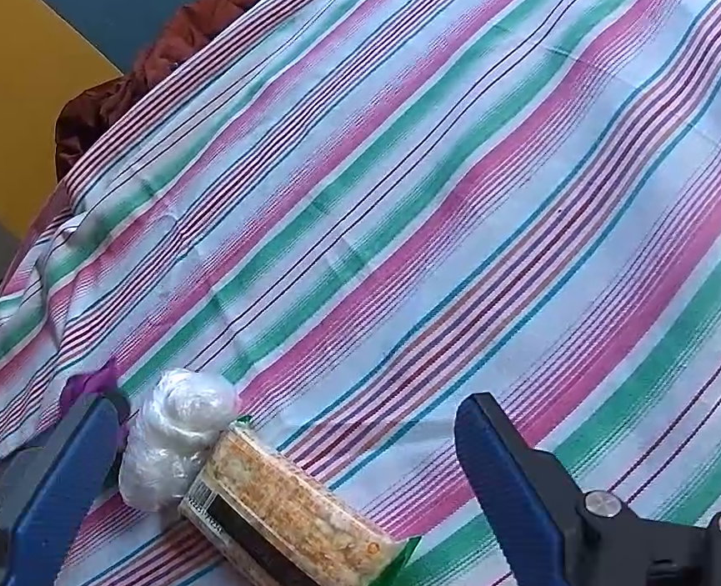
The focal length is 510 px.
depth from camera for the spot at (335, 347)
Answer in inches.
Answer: approx. 9.3 in
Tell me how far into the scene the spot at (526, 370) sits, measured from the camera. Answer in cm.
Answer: approx. 18.8 cm
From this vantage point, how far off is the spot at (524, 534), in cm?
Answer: approx. 8.1 cm
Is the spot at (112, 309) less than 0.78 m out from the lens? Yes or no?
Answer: yes
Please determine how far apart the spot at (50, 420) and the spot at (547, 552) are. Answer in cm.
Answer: approx. 34.0 cm
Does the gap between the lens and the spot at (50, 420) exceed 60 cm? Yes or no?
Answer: no
